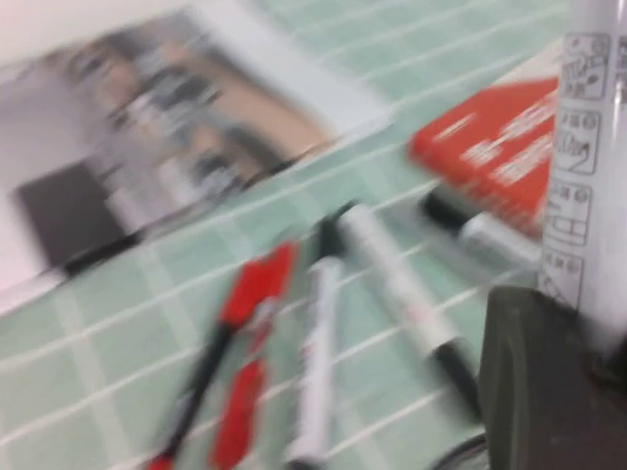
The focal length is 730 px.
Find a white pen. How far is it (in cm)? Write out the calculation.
Location: (435, 338)
Edge pixels: (400, 321), (430, 300)
Size in the image = √((430 − 400)² + (321 − 300)²) = 37 px
Real size ≈ 1.9 cm
Depth = focal length × real size ÷ size in the image = 730 × 1.9 ÷ 37 = 37.5 cm
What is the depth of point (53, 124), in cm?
49.4
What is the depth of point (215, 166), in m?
0.454
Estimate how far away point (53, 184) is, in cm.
44.6
